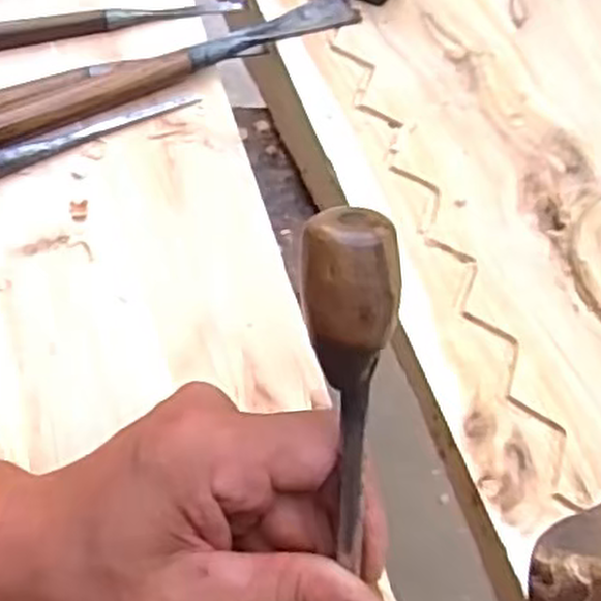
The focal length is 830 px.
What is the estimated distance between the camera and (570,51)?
1.584 ft

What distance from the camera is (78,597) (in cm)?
25.9

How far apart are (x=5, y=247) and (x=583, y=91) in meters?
0.323

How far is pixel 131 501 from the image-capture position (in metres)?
0.256

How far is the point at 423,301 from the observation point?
399mm

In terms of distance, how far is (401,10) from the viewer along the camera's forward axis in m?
0.490

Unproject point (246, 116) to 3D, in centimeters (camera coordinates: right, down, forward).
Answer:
(-3.5, -12.1, 53.3)

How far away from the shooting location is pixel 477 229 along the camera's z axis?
0.423 m

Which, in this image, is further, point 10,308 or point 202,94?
point 202,94

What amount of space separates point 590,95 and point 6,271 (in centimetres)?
32.7

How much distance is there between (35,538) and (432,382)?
18.5 cm

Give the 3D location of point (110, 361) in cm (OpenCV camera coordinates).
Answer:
(-8.7, 2.8, 37.5)

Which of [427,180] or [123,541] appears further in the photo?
[427,180]

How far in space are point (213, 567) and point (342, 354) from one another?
3.23 inches

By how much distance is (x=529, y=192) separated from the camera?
435mm

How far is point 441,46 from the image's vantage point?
47.8 centimetres

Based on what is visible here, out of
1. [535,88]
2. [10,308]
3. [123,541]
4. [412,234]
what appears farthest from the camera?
[535,88]

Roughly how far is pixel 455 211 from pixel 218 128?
133 millimetres

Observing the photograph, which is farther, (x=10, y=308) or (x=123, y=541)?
(x=10, y=308)

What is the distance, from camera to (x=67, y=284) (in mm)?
390

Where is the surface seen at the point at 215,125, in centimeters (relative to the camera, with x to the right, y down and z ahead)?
(-4.7, -9.6, 44.7)

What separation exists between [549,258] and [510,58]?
5.12 inches

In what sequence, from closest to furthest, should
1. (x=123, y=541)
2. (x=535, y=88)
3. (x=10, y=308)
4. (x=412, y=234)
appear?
(x=123, y=541) → (x=10, y=308) → (x=412, y=234) → (x=535, y=88)
